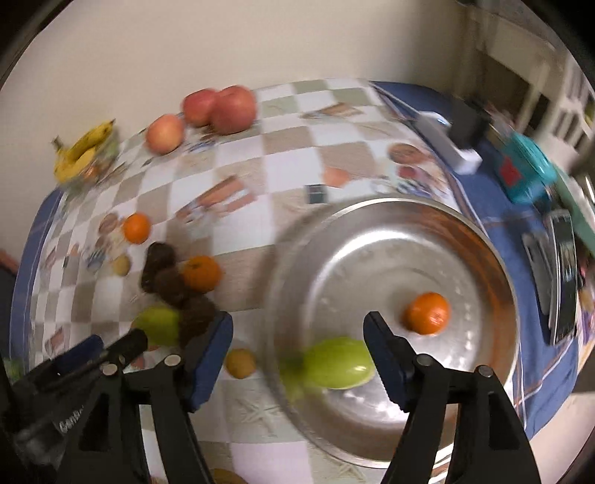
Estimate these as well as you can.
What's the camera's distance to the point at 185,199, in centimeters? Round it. 26 centimeters
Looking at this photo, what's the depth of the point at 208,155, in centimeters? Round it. 29 centimeters
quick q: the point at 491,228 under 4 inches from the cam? no
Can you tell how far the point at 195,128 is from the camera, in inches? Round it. 14 inches
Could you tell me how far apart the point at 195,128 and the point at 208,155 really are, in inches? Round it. 5 inches
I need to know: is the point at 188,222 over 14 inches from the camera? no
